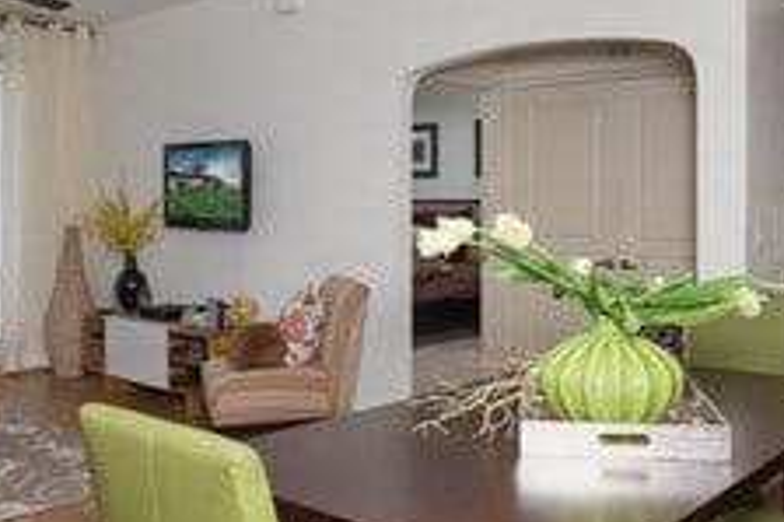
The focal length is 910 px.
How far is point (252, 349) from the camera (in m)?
4.66
